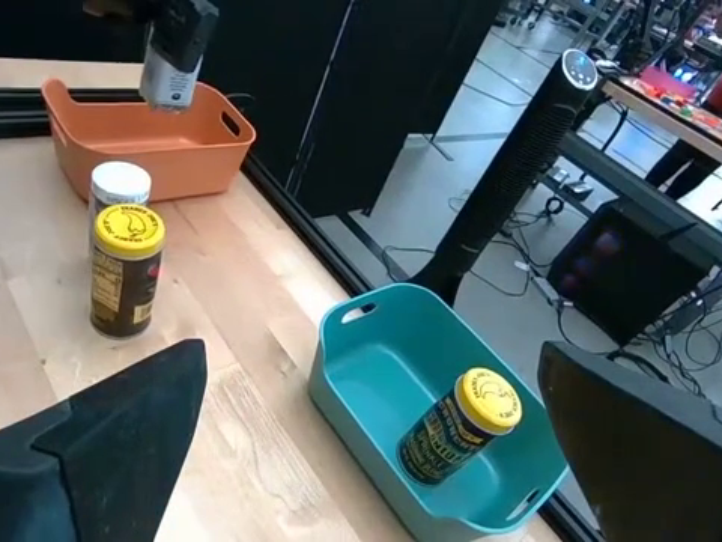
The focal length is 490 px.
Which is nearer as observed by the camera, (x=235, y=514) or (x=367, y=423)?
(x=235, y=514)

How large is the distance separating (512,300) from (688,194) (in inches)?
65.49

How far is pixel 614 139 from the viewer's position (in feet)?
10.28

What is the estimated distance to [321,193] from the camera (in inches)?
76.23

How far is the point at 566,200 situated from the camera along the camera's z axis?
9.307 ft

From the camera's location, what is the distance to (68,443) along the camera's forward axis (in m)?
0.06

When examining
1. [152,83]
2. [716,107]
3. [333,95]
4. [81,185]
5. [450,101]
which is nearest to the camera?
[152,83]

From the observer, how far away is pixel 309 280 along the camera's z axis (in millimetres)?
534

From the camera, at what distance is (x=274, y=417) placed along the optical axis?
1.310ft

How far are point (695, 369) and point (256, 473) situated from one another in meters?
2.59

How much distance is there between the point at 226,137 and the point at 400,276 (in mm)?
1479

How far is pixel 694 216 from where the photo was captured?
211.3cm

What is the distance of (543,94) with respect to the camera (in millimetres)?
1373

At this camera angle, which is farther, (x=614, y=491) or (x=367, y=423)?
(x=367, y=423)

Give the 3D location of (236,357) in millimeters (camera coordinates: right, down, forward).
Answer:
(-111, 77, 427)

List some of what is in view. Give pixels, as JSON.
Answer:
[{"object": "orange bin", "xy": [151, 143]}]

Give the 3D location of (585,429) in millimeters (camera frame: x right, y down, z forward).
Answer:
(41, 29, 92)

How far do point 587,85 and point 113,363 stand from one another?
4.445 ft
